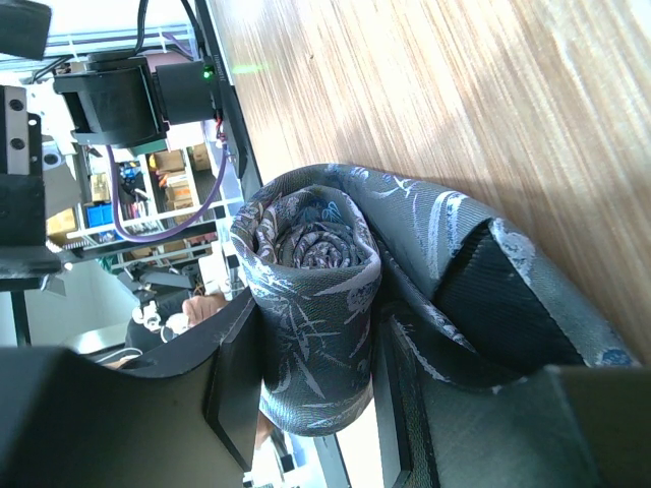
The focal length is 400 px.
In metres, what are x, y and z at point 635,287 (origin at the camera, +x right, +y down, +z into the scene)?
(0.047, 0.007, 0.060)

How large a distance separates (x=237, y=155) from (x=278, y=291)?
1.123 feet

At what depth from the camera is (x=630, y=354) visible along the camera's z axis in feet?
0.200

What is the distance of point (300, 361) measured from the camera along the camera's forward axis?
4.40 inches

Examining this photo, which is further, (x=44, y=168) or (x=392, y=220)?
(x=44, y=168)

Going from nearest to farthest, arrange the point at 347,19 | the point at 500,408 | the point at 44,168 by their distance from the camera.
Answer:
the point at 500,408
the point at 347,19
the point at 44,168

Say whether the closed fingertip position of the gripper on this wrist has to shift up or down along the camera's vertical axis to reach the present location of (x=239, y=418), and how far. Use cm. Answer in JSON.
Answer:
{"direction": "down", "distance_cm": 1.7}

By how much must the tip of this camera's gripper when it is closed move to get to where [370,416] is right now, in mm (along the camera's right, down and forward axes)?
(27, 77, 68)

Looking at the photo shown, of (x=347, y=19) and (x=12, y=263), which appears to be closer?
(x=347, y=19)

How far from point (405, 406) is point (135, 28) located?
2.554ft

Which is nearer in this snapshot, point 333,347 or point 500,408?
point 500,408

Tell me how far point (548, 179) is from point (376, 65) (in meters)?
0.069

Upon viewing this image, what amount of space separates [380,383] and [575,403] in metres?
0.077

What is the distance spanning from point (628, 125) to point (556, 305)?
0.030 metres

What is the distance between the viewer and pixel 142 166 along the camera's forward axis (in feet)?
8.702

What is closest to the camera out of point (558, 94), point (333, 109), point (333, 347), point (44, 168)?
point (558, 94)

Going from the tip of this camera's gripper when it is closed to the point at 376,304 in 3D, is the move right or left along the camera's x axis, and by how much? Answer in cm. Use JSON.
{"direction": "right", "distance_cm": 1.8}

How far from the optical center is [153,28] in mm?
647

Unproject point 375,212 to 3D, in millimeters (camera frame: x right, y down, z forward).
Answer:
(15, -10, 125)

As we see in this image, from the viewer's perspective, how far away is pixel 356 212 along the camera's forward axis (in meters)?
0.133

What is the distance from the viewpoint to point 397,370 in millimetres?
87

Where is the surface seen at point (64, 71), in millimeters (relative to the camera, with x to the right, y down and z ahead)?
(-265, -173, 397)

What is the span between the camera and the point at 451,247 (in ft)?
0.291

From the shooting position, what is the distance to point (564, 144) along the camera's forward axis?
66mm

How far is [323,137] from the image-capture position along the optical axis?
0.182 m

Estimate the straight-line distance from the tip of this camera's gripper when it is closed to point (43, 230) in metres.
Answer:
0.168

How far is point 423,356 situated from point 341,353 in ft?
0.111
